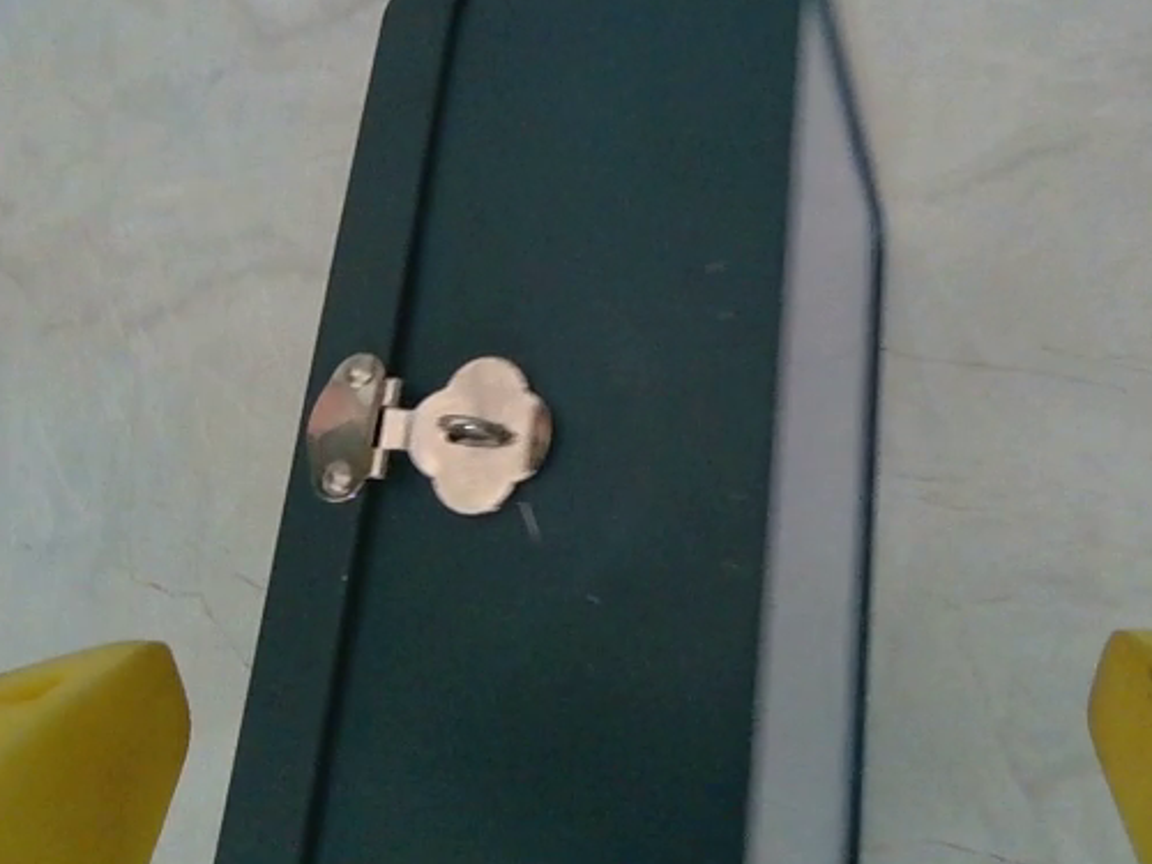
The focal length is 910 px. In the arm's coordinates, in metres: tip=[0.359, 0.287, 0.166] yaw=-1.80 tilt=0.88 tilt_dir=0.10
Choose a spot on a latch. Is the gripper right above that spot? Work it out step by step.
Latch: pixel (438, 432)
Going straight down, the gripper lands at: (699, 684)
Gap right in the image ≈ -0.037 m
Gap up in the image ≈ 0.035 m
Image right, in the arm's axes = (cos(yaw), sin(yaw)) = (cos(-1.80), sin(-1.80)) = (-0.227, -0.974)
Image up, in the arm's axes = (-sin(yaw), cos(yaw)) = (0.974, -0.227)
Move = gap right × image right + gap up × image up = -0.037 × (-0.227, -0.974) + 0.035 × (0.974, -0.227) = (0.042, 0.028) m
Goal = tip + move = (0.359, 0.287) + (0.042, 0.028) = (0.401, 0.315) m
Distance to move = √(0.042² + 0.028²) = 0.050 m
Lined up (within 0.02 m)? 0.050 ≥ 0.02, so no
